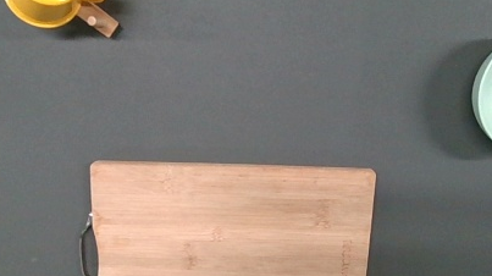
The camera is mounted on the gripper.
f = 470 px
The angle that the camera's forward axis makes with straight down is 9 deg.
